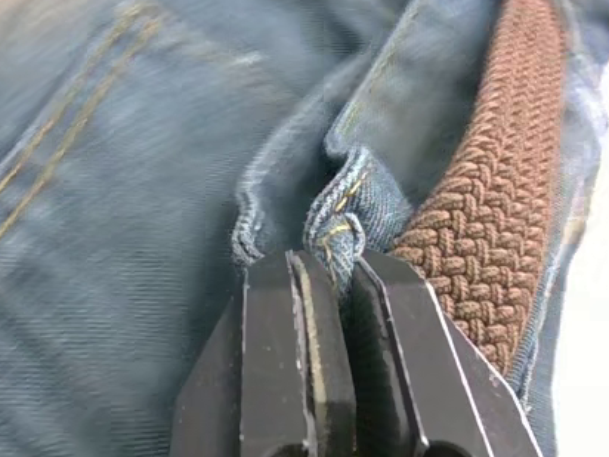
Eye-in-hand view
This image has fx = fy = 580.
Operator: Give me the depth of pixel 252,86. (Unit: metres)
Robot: Roughly 0.145 meters from the viewpoint.
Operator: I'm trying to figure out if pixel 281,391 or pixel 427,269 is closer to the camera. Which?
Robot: Pixel 281,391, I think.
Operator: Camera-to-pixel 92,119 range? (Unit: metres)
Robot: 0.123 meters.
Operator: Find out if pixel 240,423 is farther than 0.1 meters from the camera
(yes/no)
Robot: no
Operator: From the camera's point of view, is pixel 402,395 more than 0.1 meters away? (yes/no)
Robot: no
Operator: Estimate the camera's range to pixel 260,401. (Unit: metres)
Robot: 0.059 meters, roughly.
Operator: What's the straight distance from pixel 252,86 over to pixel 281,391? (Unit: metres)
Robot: Estimated: 0.100 meters.
